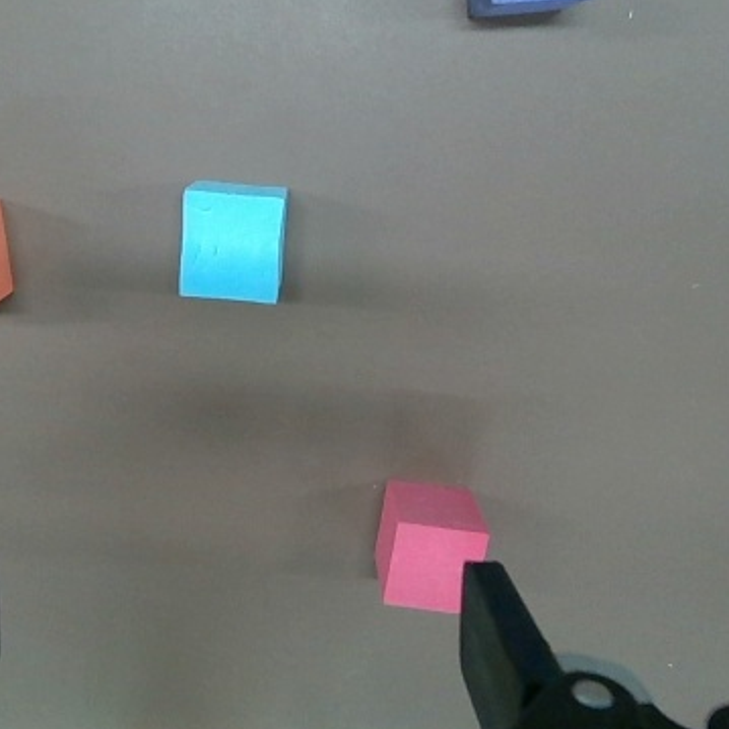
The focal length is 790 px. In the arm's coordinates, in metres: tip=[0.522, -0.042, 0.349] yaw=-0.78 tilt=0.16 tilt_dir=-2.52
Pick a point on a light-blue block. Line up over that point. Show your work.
Light-blue block: at (232, 222)
Spot straight below the gripper: (277, 267)
Error right in the picture ≈ -0.025 m
Error up in the picture ≈ 0.026 m
Picture right, in the arm's axes = (cos(yaw), sin(yaw)) = (cos(-0.78), sin(-0.78)) = (0.711, -0.703)
Picture up, in the arm's axes = (-sin(yaw), cos(yaw)) = (0.703, 0.711)
Move = error right × picture right + error up × picture up = -0.025 × (0.711, -0.703) + 0.026 × (0.703, 0.711) = (0.001, 0.036) m
New position = tip + move = (0.522, -0.042) + (0.001, 0.036) = (0.523, -0.006) m
Distance to move = √(0.001² + 0.036²) = 0.036 m
Lined up already (within 0.02 m)? 0.036 ≥ 0.02, so no
